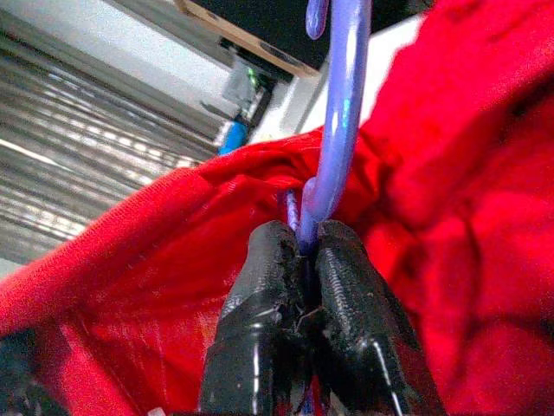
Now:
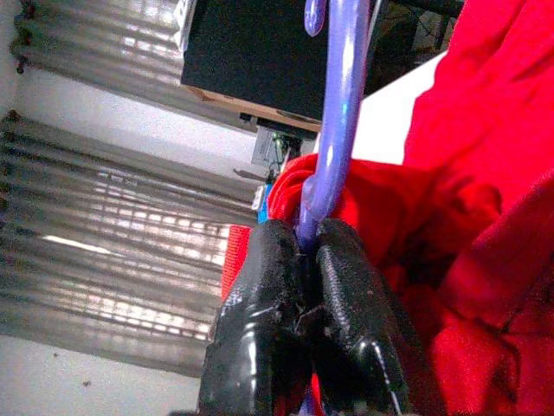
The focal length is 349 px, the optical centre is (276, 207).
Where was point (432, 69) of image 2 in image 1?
[420, 26]
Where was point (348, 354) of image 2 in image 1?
on the gripper
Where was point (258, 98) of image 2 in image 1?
[243, 24]
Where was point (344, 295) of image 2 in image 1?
on the gripper
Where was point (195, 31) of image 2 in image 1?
out of view
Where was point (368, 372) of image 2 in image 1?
on the gripper
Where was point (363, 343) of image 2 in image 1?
on the gripper
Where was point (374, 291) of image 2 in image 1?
on the gripper
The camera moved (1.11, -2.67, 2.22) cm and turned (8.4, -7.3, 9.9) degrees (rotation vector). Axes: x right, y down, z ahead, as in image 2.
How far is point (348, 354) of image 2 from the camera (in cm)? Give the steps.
Match in image 1: it moves with the camera, so can't triangulate
Depth ≈ 5.7 cm
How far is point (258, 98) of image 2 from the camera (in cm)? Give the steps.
Match in image 1: (243, 24)
Lens distortion: small
With the camera's turn undone = (243, 24) rotated by (-8.4, 7.3, -9.9) degrees = (263, 90)
Disparity in y = 90 − 98 = -8 px, too small to triangulate
Depth ≈ 74.1 cm
